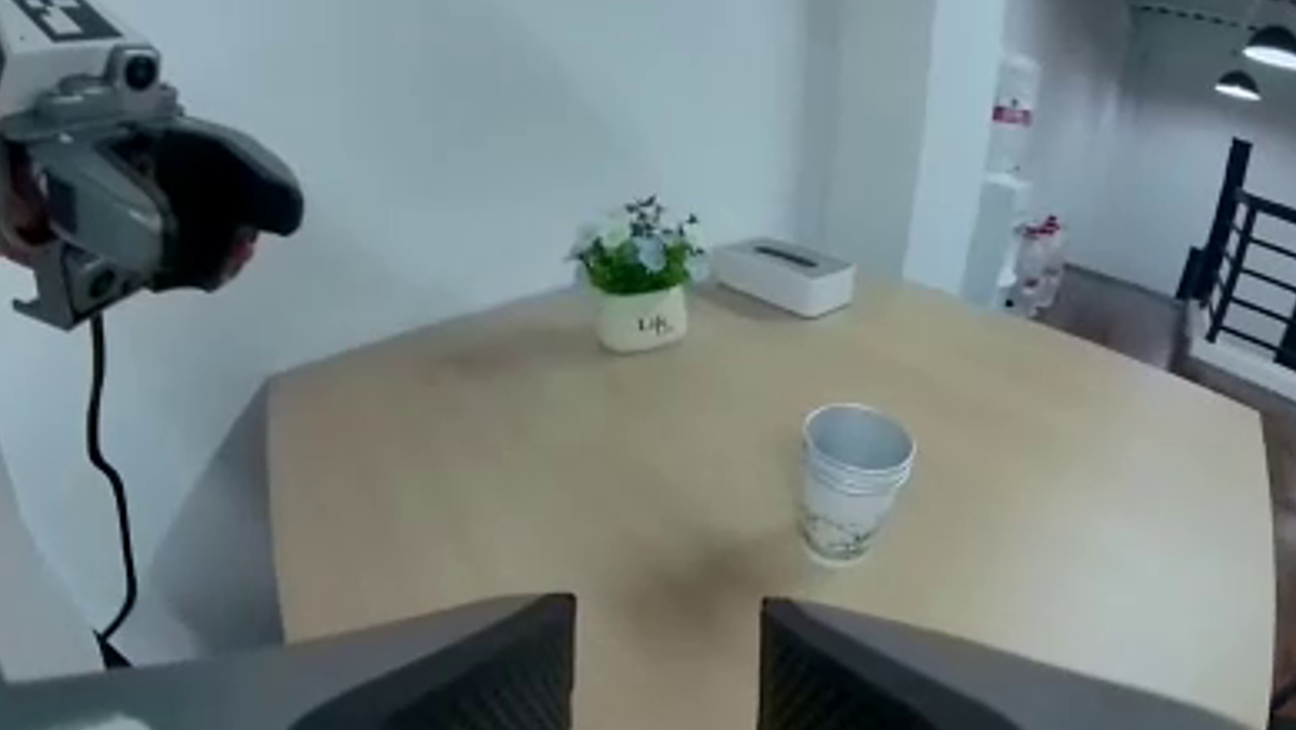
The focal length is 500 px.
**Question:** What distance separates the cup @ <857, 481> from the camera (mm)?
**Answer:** 311 mm.

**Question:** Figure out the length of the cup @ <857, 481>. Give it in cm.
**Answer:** 11.4 cm.

